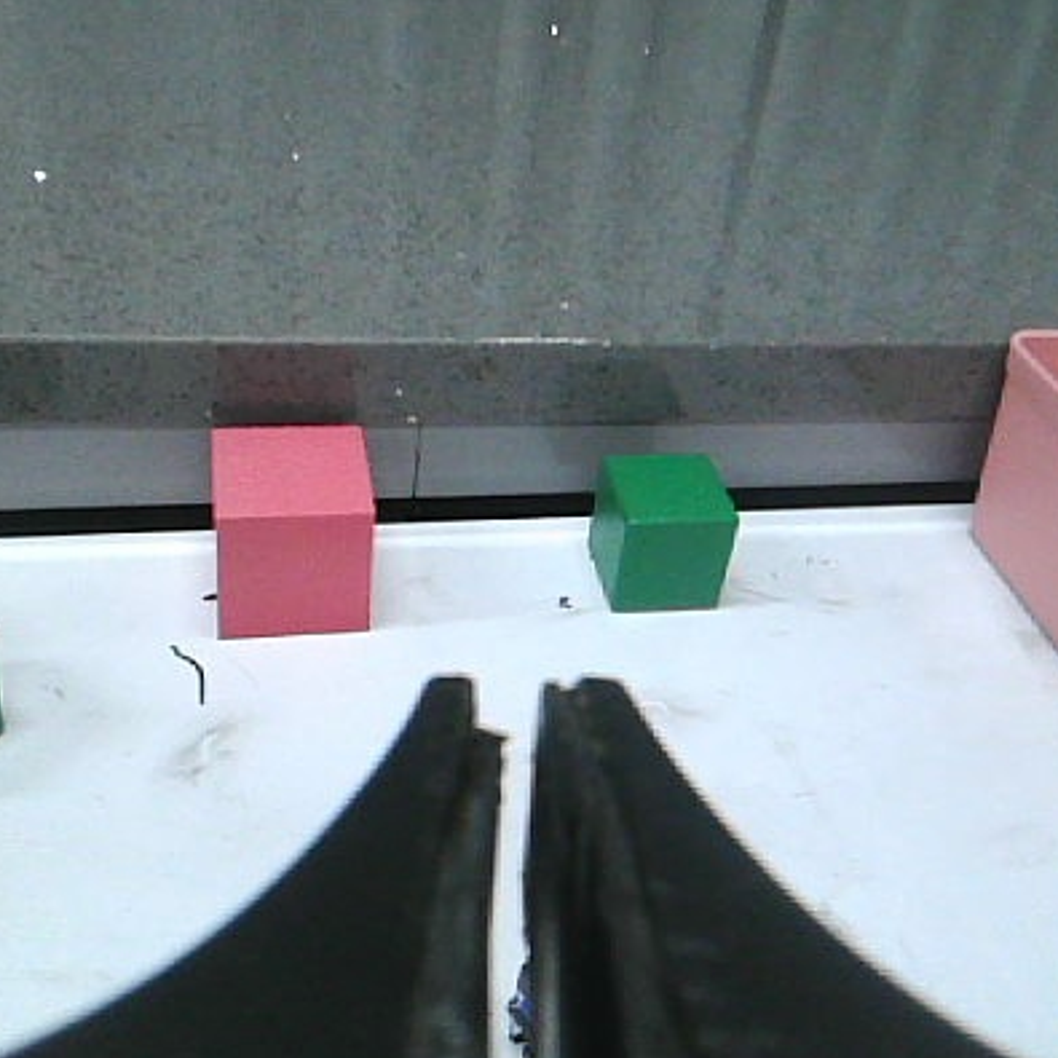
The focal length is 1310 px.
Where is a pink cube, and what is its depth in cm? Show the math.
Position in the image: (290, 488)
Edge pixels: (289, 427), (300, 633)
Size in the image = sqrt((300 - 289)^2 + (633 - 427)^2) = 206 px
Physical size: about 8.3 cm
Depth = focal length * physical size / size in the image = 1310 * 8.3 / 206 = 52.8 cm
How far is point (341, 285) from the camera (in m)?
0.572
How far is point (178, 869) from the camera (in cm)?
42.9
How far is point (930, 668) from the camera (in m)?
0.551
